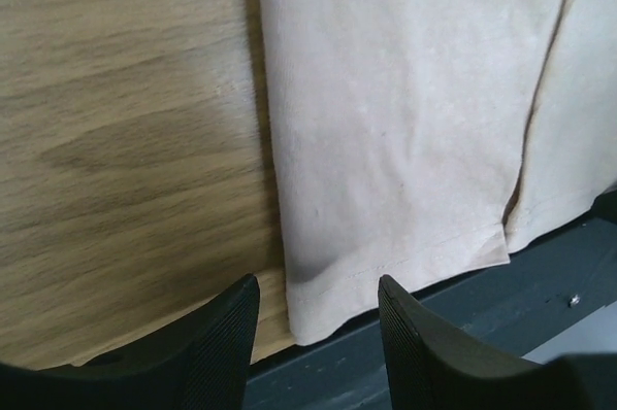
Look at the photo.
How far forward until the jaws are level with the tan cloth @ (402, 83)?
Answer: I'd say 53 mm.
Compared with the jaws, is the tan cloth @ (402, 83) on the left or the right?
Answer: right
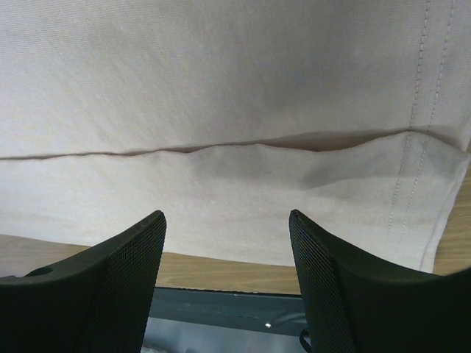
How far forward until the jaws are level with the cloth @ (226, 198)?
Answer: I'd say 31 mm.
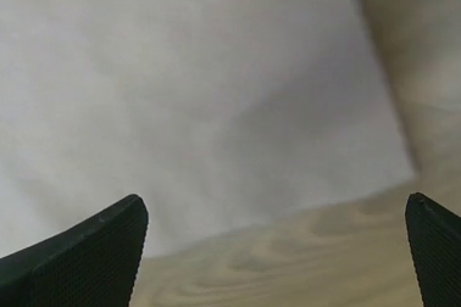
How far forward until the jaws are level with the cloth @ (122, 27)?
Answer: I'd say 68 mm.
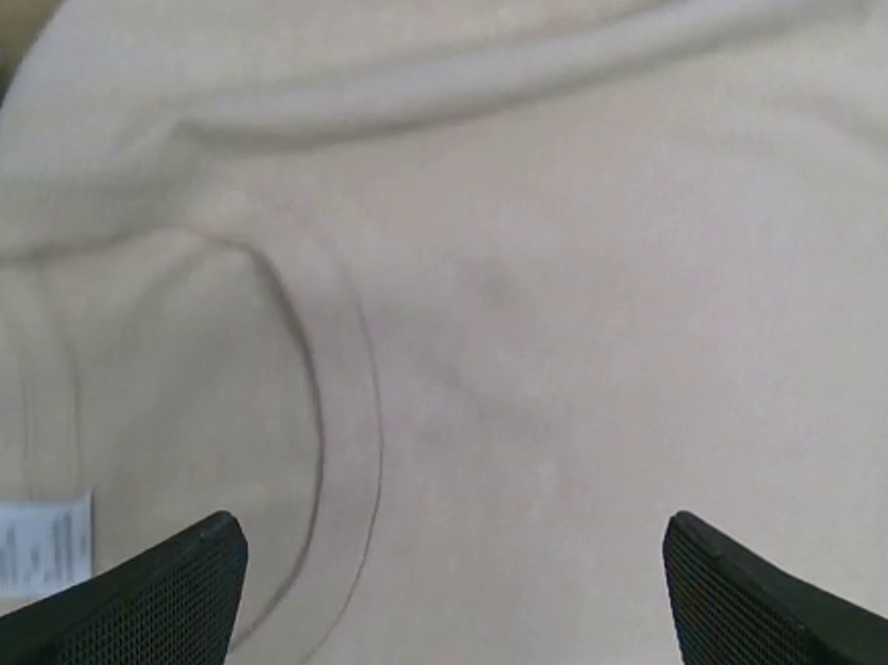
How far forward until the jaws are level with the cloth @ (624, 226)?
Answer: I'd say 135 mm.
